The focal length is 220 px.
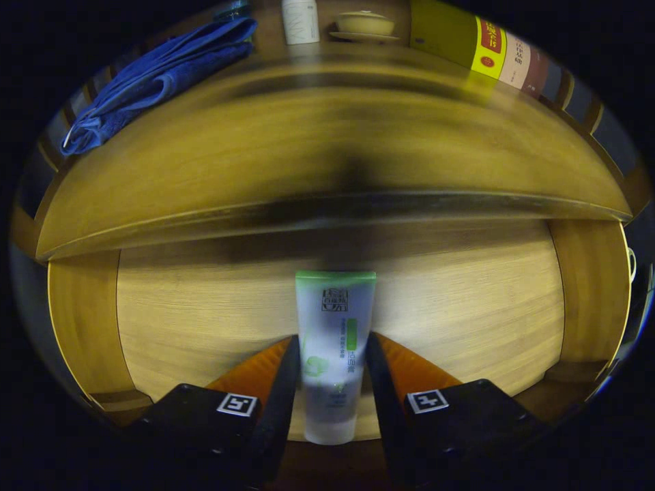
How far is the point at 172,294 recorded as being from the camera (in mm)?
149

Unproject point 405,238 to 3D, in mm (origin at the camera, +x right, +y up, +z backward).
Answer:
(55, 6, -151)

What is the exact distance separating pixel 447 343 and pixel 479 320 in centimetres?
3.6

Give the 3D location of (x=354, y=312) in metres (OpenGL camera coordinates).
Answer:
(0.015, -0.044, -0.122)

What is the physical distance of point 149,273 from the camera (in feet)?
0.496

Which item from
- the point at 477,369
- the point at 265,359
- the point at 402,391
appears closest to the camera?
the point at 402,391

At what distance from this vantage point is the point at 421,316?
0.144 metres

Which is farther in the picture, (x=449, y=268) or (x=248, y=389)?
(x=449, y=268)

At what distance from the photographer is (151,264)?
15.2 centimetres

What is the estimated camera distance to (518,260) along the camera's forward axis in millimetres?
147

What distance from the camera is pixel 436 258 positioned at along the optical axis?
149 millimetres

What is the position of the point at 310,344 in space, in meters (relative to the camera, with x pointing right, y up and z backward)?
(-0.011, -0.068, -0.122)

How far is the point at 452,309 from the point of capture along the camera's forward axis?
0.474 ft

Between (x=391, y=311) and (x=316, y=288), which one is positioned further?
(x=391, y=311)

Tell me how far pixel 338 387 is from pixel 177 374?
0.504ft

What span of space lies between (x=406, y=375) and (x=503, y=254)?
0.144 metres

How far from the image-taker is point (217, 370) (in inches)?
5.51

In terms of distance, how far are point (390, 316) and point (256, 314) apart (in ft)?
0.310

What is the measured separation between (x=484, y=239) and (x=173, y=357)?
29.5cm

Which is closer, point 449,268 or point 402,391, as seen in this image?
point 402,391

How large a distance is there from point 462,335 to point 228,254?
0.642ft

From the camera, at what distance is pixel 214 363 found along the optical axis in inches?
5.55

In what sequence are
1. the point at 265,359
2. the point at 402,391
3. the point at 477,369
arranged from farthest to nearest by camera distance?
the point at 477,369 > the point at 265,359 > the point at 402,391
